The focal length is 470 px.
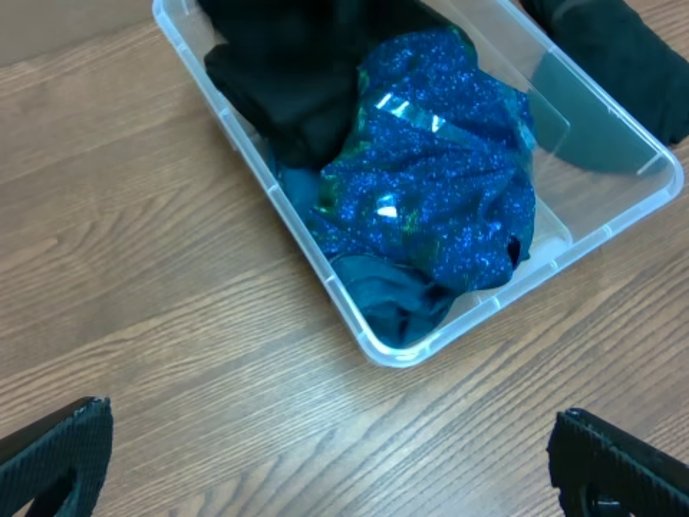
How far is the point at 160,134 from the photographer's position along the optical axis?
0.508 meters

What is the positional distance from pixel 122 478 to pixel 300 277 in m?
0.226

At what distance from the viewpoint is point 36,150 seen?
49.7 centimetres

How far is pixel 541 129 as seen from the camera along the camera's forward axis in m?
0.434

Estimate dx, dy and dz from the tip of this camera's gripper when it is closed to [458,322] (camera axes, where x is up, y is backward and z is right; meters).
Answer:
(-0.006, -0.199, 0.074)

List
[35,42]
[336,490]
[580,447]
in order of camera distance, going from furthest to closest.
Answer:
[35,42]
[336,490]
[580,447]

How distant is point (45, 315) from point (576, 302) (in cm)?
50.1

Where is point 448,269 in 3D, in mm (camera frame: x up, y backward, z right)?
(-7, -310, 69)

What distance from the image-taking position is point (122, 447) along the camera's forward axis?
38.5 cm

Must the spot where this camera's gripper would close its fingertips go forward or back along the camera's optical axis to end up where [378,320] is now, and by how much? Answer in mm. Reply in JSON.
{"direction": "forward", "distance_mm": 240}

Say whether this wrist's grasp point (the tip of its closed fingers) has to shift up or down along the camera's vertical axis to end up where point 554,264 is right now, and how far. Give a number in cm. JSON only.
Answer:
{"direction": "up", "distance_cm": 3.0}

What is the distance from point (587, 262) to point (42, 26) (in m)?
0.654

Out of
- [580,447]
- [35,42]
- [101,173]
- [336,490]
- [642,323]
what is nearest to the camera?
[580,447]

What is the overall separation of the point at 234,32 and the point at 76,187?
24.1 centimetres

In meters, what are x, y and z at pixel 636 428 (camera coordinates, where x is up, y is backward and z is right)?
(-0.147, -0.403, 0.252)

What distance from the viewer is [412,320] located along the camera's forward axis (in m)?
0.348

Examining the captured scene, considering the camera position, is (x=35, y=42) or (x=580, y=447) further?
(x=35, y=42)

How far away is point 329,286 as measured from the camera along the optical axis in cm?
30.6

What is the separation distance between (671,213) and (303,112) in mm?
395

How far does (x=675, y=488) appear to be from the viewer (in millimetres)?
63

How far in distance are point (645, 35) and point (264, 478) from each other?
64.1 centimetres

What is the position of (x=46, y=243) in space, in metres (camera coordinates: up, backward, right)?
(0.015, -0.454, -0.297)

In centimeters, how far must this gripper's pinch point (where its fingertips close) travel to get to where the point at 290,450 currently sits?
32.2

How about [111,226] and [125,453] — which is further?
[111,226]

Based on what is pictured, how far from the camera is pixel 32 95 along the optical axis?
20.69 inches

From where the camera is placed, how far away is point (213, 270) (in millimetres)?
448

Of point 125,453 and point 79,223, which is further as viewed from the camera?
point 79,223
